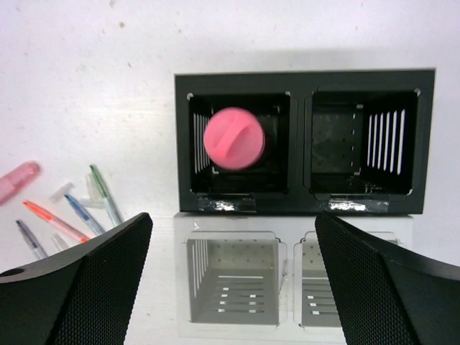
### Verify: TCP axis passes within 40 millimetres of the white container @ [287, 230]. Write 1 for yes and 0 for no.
0

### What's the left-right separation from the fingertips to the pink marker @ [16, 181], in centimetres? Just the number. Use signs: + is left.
28.1

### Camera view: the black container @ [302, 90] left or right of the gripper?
right

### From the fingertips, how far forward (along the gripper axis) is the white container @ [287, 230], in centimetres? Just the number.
2.7

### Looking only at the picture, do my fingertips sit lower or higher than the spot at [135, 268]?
higher

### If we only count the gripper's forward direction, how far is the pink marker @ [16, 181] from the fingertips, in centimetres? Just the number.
14.3

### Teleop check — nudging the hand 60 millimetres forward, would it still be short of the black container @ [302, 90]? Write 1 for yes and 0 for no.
1

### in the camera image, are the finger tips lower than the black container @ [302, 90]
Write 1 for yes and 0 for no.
1

